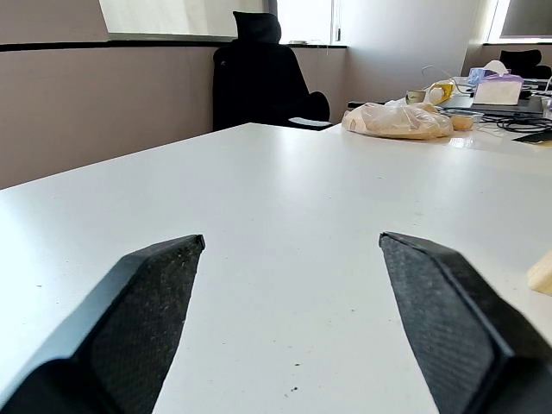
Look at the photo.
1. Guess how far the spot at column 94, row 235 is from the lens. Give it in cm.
25.1 cm.
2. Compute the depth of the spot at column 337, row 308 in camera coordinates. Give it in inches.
6.7 in.
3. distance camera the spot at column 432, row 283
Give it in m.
0.066 m.
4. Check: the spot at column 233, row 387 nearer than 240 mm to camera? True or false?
True.
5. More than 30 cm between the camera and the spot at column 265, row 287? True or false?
False.
